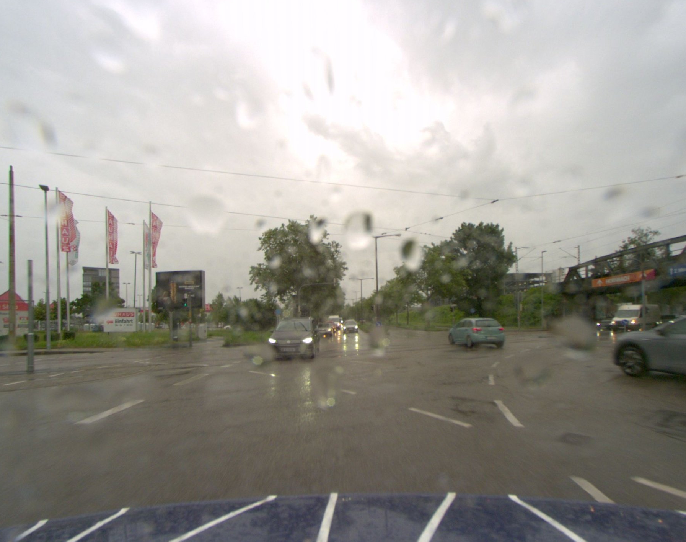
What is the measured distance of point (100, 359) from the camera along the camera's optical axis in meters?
14.9

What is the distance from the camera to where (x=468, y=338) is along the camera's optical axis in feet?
56.9

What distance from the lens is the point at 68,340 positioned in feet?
62.7

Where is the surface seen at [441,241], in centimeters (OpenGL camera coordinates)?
(1783, 505, -6538)

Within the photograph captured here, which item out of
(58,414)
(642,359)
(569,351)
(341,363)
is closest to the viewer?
(58,414)

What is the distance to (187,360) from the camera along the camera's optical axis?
1371 cm

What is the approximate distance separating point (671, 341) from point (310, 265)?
117 feet

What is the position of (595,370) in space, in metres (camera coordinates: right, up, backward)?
(7.37, -2.91, -10.03)

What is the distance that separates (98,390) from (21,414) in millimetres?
1945

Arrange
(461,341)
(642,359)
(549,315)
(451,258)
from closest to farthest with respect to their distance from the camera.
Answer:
(642,359)
(461,341)
(549,315)
(451,258)

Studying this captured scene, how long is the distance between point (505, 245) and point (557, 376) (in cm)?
5234

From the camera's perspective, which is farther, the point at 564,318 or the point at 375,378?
the point at 564,318

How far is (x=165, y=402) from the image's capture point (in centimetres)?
674

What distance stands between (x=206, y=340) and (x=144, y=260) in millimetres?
14313

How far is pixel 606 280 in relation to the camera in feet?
140

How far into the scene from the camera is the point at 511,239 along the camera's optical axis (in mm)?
61671

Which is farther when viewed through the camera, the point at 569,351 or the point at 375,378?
the point at 569,351

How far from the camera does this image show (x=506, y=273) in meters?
55.1

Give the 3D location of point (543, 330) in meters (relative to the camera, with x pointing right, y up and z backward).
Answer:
(26.77, -8.09, -46.46)

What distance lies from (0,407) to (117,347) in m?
15.8

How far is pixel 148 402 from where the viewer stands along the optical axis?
673 centimetres

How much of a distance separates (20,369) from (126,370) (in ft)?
14.8

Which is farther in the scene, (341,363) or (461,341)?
(461,341)
